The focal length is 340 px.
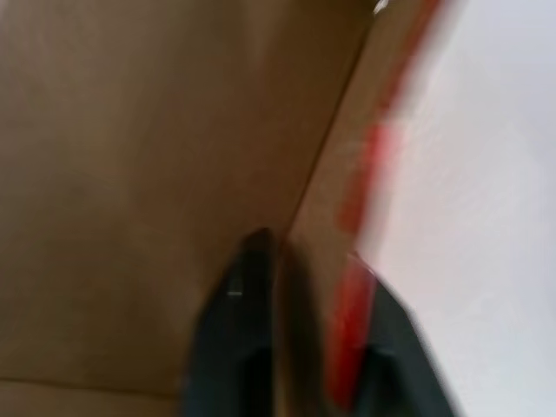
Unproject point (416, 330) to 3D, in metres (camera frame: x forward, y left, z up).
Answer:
(0.066, -0.028, -0.024)

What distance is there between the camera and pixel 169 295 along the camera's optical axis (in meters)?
0.095

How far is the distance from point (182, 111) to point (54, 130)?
0.035m

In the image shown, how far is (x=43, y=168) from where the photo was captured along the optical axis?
91mm

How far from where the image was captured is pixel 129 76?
0.096 metres

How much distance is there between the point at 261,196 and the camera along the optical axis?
0.103m

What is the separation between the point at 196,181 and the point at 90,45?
47mm

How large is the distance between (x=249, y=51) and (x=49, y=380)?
10.5 centimetres

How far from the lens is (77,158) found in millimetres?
93

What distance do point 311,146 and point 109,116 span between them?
0.059 metres

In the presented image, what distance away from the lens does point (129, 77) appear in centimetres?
9.6

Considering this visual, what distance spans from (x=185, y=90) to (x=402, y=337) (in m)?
0.085

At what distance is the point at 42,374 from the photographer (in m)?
0.085

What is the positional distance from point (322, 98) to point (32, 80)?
0.265 ft

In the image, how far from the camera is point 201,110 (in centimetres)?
10.0

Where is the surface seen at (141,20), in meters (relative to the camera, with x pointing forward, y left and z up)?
(0.096, 0.038, 0.053)

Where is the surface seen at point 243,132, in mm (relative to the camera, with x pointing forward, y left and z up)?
(103, 9, 22)

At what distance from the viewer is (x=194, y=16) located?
9.9 centimetres
